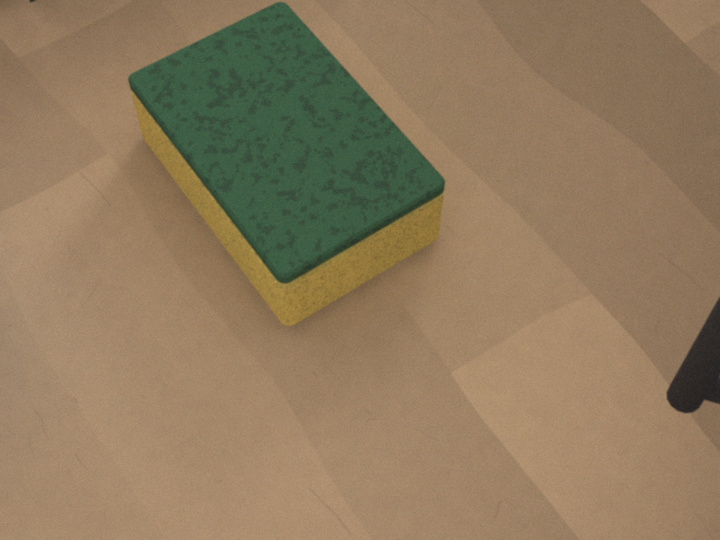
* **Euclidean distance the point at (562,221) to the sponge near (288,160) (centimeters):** 11.3
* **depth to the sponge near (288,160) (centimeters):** 41.2
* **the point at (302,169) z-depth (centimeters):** 41.0
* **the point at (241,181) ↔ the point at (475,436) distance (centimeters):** 12.3
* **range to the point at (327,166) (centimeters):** 41.1
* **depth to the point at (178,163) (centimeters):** 43.0
